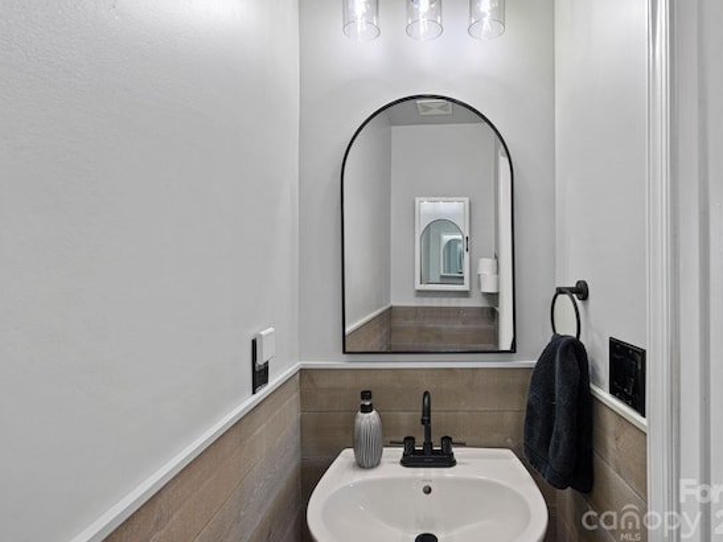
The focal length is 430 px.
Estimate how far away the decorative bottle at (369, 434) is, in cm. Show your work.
Edges: (368, 389), (367, 469)
Actual span ~ 24.0 cm
Span in the image = sqrt((368 - 367)**2 + (469 - 389)**2) = 80 px
Depth = focal length * actual span / span in the image = 430 * 24.0 / 80 = 129.0 cm
